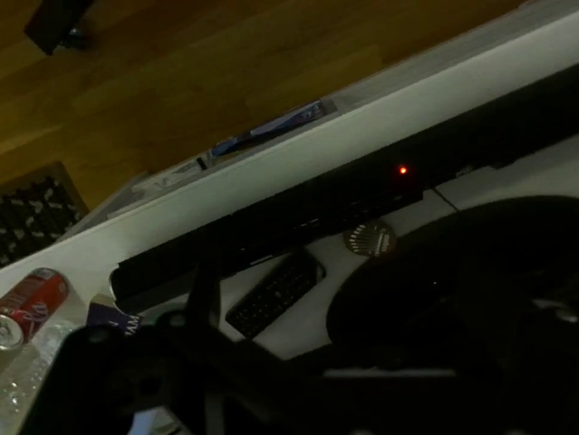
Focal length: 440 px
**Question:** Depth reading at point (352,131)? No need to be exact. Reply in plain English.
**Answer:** That's 55 cm.

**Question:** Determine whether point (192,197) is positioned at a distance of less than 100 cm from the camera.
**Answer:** yes

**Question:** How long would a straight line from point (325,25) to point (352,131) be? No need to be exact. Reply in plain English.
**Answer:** That's roughly 63 cm.

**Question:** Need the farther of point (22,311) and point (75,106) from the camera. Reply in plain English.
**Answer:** It's point (75,106).

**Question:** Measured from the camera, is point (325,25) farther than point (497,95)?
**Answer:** yes

